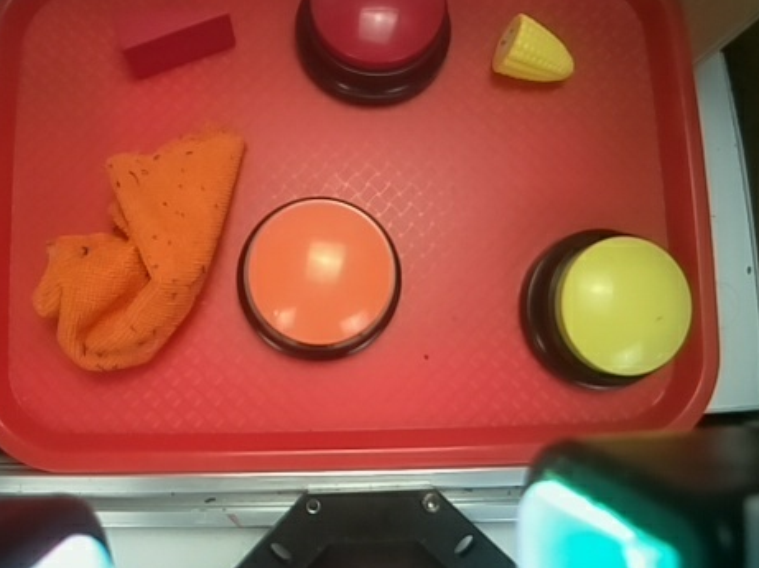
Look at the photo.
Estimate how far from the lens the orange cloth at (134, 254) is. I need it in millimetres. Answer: 279mm
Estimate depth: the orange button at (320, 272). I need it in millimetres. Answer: 266mm
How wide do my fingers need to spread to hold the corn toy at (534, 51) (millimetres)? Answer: 31mm
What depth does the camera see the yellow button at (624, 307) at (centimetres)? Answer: 26.2cm
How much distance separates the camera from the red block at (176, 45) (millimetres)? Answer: 294mm
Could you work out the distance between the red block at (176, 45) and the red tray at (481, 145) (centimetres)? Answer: 18.0cm
